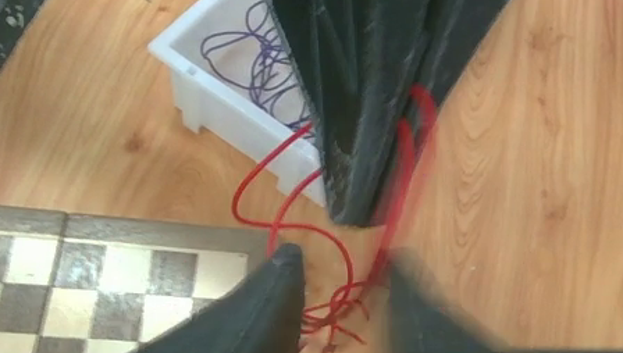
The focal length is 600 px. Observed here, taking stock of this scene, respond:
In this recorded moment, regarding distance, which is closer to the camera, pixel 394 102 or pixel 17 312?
pixel 394 102

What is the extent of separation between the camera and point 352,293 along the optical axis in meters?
0.439

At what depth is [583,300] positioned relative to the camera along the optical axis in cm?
46.9

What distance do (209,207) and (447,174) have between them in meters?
0.198

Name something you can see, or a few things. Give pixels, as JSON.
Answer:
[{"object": "red cable", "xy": [334, 313]}]

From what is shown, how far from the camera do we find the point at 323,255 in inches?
17.86

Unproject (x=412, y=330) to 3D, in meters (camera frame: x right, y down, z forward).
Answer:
(0.015, 0.023, 0.089)

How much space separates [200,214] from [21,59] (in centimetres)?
19.1

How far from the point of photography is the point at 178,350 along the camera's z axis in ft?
0.273

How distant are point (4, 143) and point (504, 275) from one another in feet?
1.289

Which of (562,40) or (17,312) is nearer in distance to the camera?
(17,312)

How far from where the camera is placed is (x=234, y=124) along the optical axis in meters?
0.441

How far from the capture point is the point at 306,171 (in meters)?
0.421

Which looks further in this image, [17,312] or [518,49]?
[518,49]

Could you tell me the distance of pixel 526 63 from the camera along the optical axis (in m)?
0.566

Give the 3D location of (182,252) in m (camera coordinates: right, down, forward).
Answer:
(-0.087, 0.052, 0.414)

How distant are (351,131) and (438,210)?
35.0cm

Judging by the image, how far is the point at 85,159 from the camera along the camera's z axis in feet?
1.506
